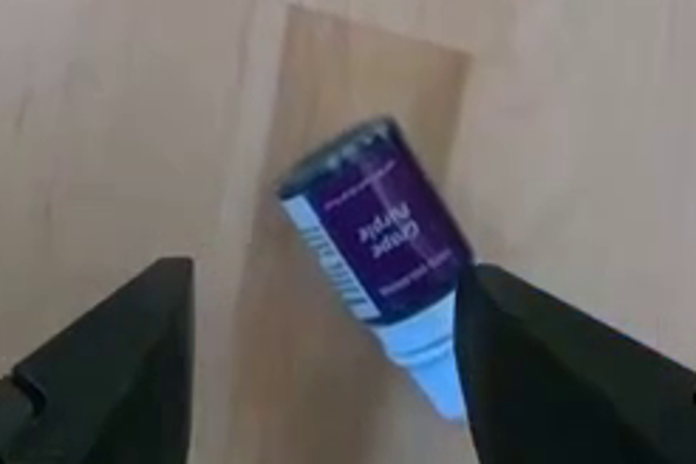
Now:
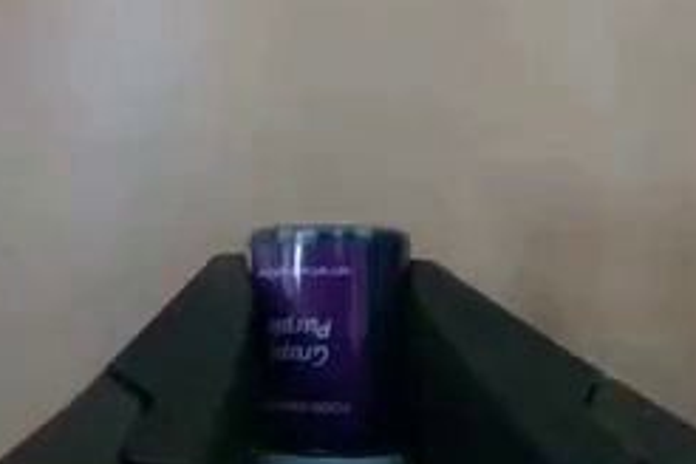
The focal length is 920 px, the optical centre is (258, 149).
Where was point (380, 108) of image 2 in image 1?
out of view
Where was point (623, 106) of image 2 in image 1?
out of view
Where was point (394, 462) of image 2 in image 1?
on the gripper
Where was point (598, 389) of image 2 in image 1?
on the gripper
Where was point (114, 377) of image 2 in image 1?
on the gripper
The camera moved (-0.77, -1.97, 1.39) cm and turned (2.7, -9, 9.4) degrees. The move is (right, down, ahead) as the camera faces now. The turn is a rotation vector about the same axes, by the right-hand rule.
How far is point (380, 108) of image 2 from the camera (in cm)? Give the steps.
Match in image 1: out of view, so can't triangulate
Depth ~ 12.1 cm
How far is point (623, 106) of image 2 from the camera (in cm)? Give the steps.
Match in image 1: out of view, so can't triangulate
Depth ~ 12.6 cm
